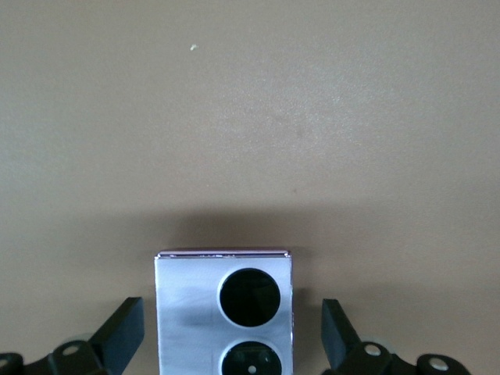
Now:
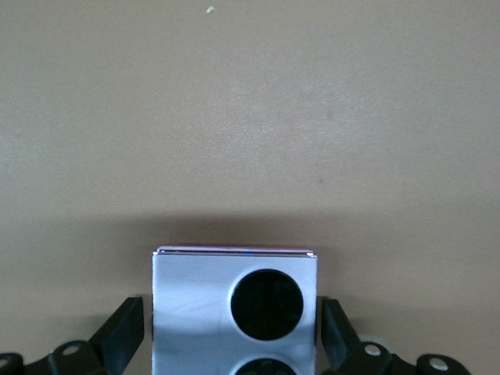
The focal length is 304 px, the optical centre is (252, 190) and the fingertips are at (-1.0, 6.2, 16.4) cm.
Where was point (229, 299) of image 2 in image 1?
[218, 293]
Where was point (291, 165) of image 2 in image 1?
[268, 178]
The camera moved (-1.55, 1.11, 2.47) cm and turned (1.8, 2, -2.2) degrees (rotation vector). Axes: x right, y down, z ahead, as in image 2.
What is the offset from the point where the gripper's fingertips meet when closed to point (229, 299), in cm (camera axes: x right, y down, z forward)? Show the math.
Match in image 1: (218, 293)
Lens distortion: small
Without the rotation = (218, 293) rotated by (-1.8, -2, 2.2) degrees = (203, 303)
Shift in x = 203 - 229 = -26 px
Pixels from centre = 203 - 252 = -49 px
Depth = (focal length * move right - pixels from centre * move ahead) / shift = (304 * (-1.55) - (-49) * 2.47) / (-26) = (-471.2 - (-121.03)) / (-26) = -350.17 / (-26) = 13.5 cm
Right of the camera = (x - centre x) * depth / focal length = (229 - 252) * 13.5 / 304 = -1.0 cm
Down from the camera = (y - centre y) * depth / focal length = (299 - 190) * 13.5 / 304 = 4.8 cm
From the fingertips = (right, down, depth) - fingertips = (-1.0, 4.8, 13.5) - (-1.0, 6.2, 16.4) = (0.0, -1.4, -2.9) cm
Between the fingers? maybe
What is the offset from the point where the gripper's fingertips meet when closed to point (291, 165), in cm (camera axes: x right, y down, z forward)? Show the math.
Match in image 1: (268, 178)
Lens distortion: small
Without the rotation = (268, 178) rotated by (-1.8, -2, 2.2) degrees = (258, 188)
Shift in x = 258 - 291 = -33 px
Pixels from centre = 258 - 252 = 6 px
Depth = (focal length * move right - pixels from centre * move ahead) / shift = (304 * (-1.55) - 6 * 2.47) / (-33) = (-471.2 - 14.82) / (-33) = -486.02 / (-33) = 14.7 cm
Right of the camera = (x - centre x) * depth / focal length = (291 - 252) * 14.7 / 304 = 1.9 cm
Down from the camera = (y - centre y) * depth / focal length = (165 - 190) * 14.7 / 304 = -1.2 cm
From the fingertips = (right, down, depth) - fingertips = (1.9, -1.2, 14.7) - (-1.0, 6.2, 16.4) = (2.9, -7.4, -1.7) cm
Between the fingers? no
